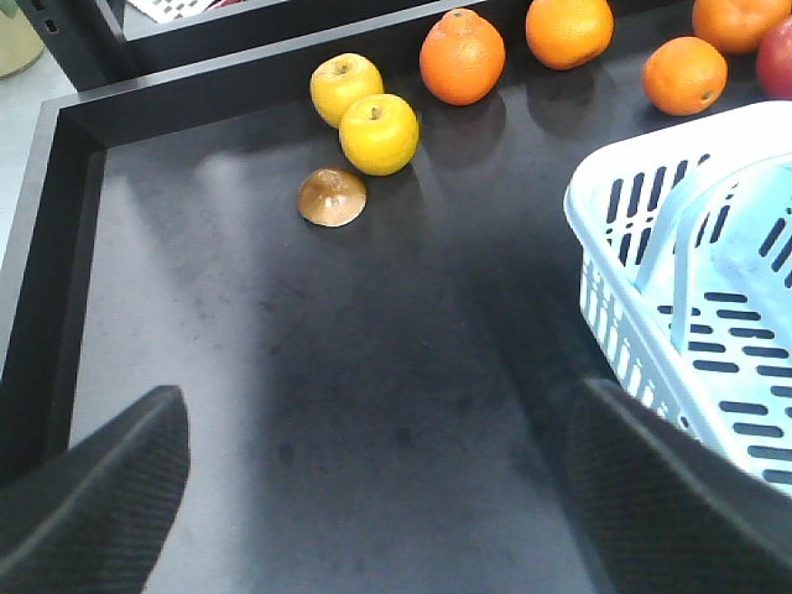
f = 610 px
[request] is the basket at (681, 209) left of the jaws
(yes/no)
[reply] No.
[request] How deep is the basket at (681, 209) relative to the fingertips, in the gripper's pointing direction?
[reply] Around 0.187 meters.
